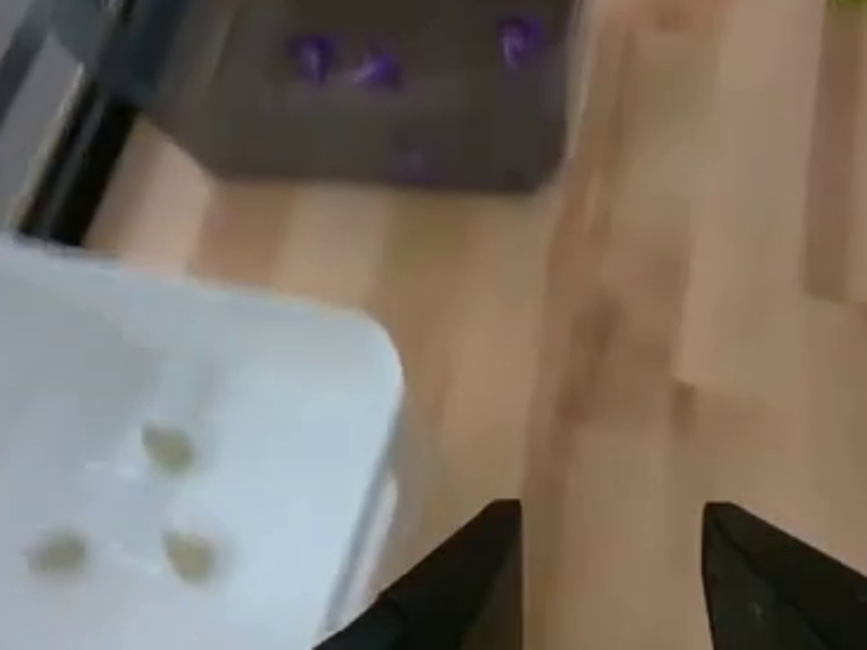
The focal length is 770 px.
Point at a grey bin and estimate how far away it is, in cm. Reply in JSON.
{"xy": [400, 119], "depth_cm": 29.3}
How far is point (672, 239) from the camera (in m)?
0.32
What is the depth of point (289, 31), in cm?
37.1
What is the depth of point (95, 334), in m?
0.31
